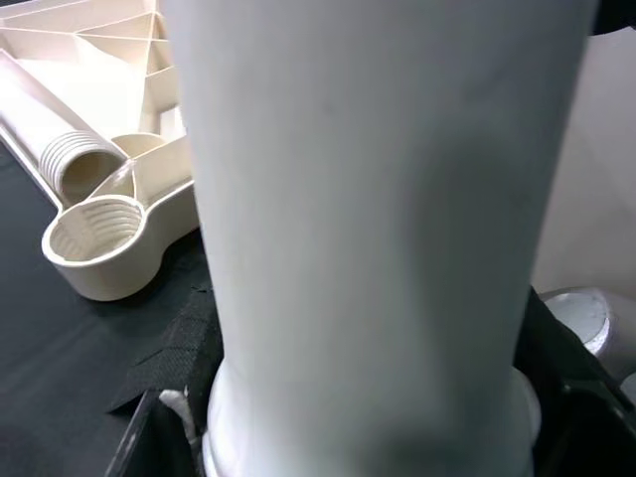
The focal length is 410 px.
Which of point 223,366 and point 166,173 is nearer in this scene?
point 223,366

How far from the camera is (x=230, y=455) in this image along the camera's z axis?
2.47 inches

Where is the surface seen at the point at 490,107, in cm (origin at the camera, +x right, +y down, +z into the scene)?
(2.4, -1.8, 5.7)

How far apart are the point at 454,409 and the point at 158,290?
0.217 m

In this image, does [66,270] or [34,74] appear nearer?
[66,270]

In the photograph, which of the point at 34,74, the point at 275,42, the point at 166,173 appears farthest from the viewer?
the point at 34,74

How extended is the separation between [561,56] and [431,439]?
5.9cm

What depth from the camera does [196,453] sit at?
0.064m

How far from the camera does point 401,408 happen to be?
6.1 cm

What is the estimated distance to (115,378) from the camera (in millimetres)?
210

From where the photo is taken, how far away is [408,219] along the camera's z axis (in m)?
0.058

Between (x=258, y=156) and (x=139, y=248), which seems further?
(x=139, y=248)

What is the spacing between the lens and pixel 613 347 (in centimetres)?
31.1

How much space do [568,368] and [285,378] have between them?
0.046m

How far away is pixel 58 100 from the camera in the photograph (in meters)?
0.328

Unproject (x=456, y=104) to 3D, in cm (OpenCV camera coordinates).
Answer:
(2.0, -1.9, 5.8)

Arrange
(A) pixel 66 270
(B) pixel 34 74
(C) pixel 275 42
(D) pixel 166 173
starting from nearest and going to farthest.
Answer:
(C) pixel 275 42
(A) pixel 66 270
(D) pixel 166 173
(B) pixel 34 74

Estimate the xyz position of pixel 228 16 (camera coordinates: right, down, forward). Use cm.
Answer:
(-1.2, -2.9, 5.3)

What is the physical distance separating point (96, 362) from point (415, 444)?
20.9 centimetres

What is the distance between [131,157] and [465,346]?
288 mm

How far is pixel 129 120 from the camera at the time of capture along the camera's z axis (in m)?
0.354

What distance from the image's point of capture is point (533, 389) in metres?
0.069

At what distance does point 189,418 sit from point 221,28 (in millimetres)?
57
